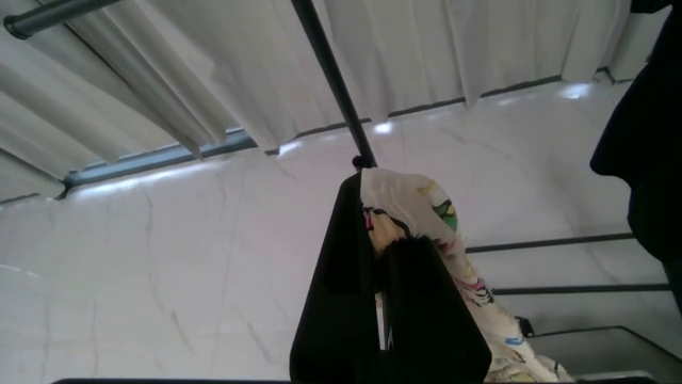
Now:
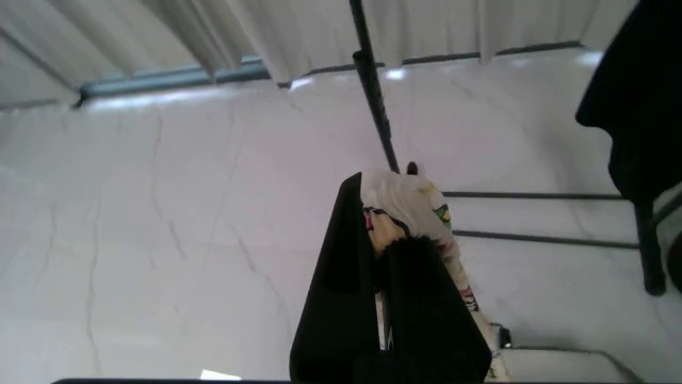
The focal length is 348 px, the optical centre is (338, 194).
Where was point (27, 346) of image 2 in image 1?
out of view
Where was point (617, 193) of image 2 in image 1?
[631, 231]
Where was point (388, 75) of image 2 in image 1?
[375, 129]
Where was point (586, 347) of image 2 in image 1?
out of view
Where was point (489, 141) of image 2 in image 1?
[490, 187]
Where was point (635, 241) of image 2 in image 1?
[665, 281]
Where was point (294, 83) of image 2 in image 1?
[282, 149]
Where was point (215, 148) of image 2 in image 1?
[210, 227]
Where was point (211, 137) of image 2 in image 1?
[204, 214]
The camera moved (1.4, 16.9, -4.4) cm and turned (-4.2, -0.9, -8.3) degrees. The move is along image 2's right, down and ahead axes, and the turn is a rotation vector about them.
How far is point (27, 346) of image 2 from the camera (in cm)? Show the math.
Match in image 1: out of view, so can't triangulate
Estimated depth: about 143.5 cm
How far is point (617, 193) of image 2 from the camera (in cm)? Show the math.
Match in image 1: (631, 231)
Lens distortion: small
Corrected for the turn = (631, 231) rotated by (4.2, 0.9, 8.3) degrees = (631, 248)
Disparity in y = 248 - 193 = 55 px
Pixels from centre = 248 - 194 = 54 px
Depth = (focal length * move down - pixels from centre * move ahead) / disparity = (348 * 16.9 - 54 * (-4.4)) / 55 = (5881.2 - (-237.6)) / 55 = 6118.8 / 55 = 111.3 cm
